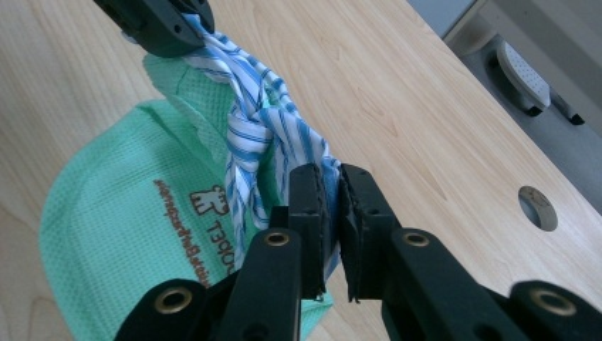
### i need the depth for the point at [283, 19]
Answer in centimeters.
31.4 cm

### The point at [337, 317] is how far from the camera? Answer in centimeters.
19.3 cm

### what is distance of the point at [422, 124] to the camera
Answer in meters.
0.309 m

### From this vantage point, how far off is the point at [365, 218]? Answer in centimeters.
7.0 cm

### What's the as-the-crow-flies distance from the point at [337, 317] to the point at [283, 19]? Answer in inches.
10.9 in

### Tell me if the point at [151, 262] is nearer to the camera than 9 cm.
no

